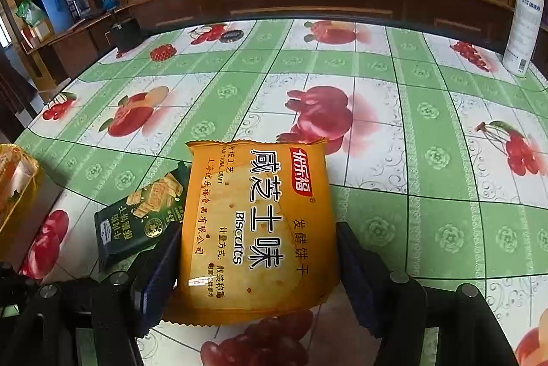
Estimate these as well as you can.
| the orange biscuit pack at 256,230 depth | 103mm |
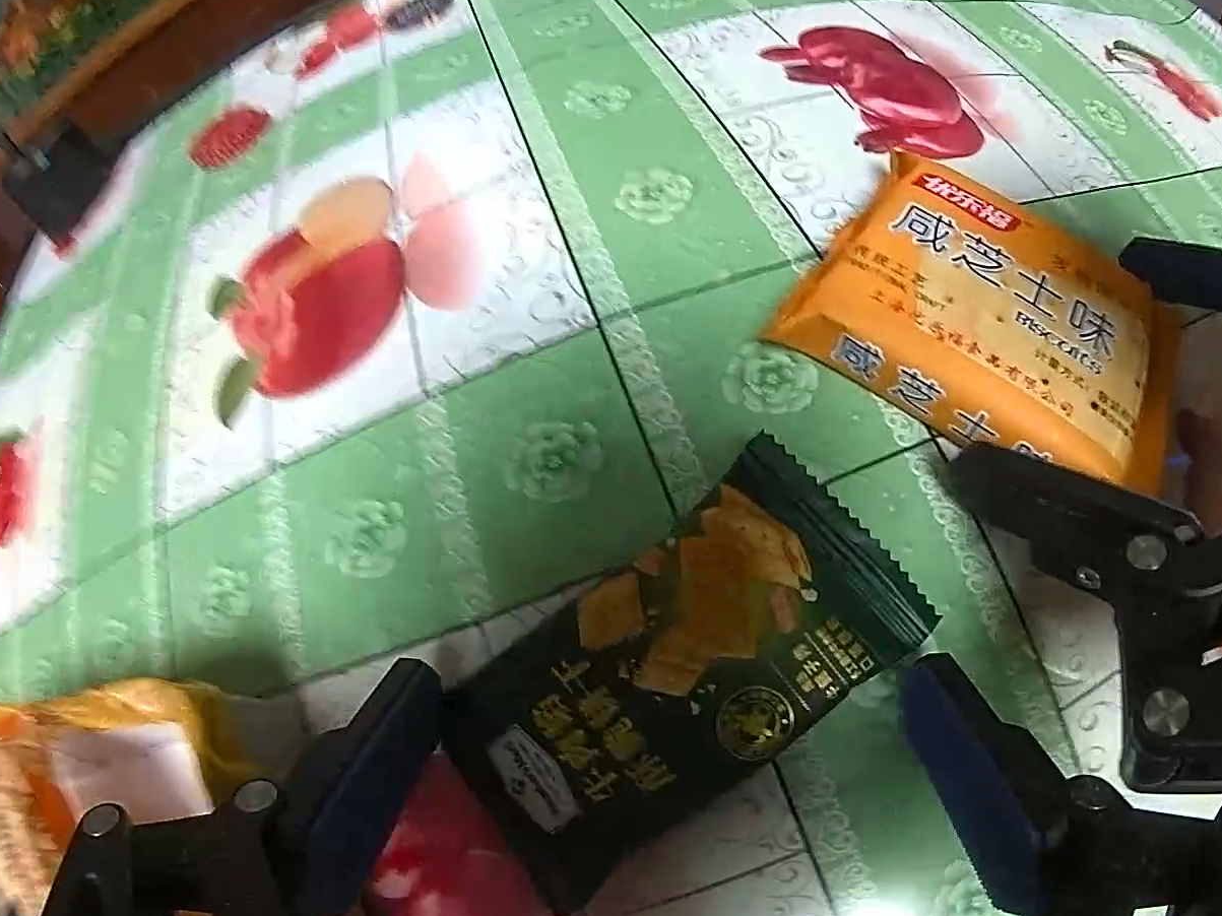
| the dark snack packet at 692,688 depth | 106mm |
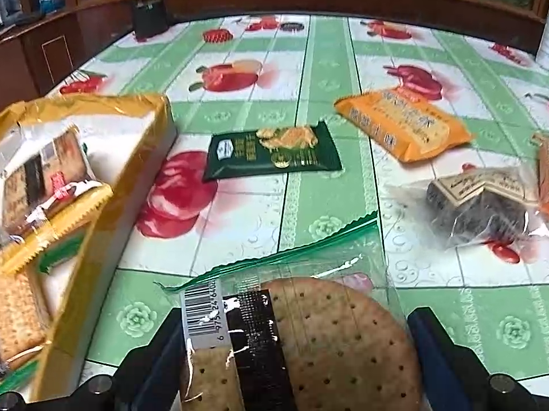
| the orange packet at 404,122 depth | 250mm |
